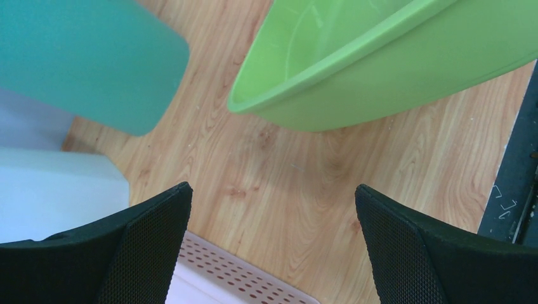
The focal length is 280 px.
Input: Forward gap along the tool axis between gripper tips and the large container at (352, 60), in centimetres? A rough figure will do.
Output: approximately 5 centimetres
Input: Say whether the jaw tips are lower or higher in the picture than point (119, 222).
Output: higher
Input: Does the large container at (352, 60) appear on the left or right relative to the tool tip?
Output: right
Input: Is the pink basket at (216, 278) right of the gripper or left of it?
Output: left
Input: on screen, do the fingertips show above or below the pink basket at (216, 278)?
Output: above
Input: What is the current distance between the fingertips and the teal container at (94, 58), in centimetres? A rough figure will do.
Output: approximately 33 centimetres
